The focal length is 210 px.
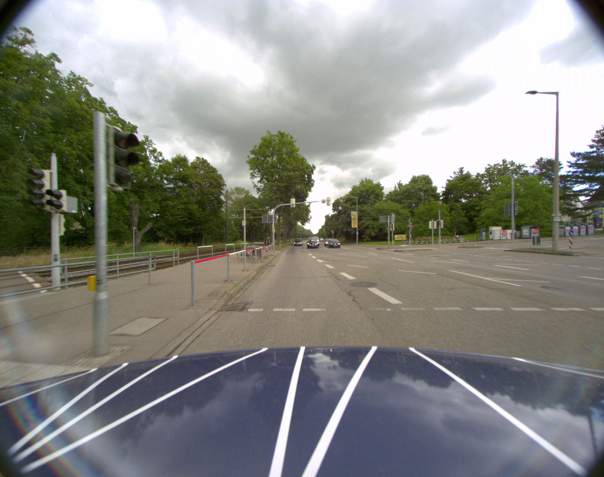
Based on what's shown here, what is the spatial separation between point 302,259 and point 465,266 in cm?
1002

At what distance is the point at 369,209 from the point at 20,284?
48.5 meters

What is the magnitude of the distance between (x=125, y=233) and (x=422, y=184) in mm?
54591

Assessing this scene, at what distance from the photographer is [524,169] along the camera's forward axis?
46.1 metres

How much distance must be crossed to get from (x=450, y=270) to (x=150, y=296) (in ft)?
36.3

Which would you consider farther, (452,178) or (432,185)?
(452,178)

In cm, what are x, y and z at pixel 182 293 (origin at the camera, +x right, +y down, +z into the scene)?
(-363, 156, 635)

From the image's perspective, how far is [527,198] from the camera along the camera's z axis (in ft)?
106

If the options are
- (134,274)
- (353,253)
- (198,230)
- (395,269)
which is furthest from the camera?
(198,230)

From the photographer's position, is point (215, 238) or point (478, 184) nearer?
point (215, 238)

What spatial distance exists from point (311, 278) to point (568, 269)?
10.3 m

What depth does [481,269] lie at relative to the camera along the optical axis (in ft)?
30.5

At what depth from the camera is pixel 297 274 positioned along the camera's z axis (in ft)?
33.6

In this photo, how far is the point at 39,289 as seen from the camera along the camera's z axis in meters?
7.00

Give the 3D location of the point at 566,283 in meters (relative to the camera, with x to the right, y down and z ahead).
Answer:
(7.99, 1.29, 6.43)

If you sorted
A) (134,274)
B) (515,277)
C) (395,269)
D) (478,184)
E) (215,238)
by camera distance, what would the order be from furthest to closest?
(478,184), (215,238), (134,274), (395,269), (515,277)

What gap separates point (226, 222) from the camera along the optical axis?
45.2 m

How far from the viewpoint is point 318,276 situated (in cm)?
879

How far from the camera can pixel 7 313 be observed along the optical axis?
4617 mm

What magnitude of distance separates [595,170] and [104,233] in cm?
7511

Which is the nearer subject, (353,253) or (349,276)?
(349,276)

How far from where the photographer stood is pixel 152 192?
87.9 ft

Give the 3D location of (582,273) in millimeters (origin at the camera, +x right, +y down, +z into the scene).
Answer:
(10198, 1180, 7753)
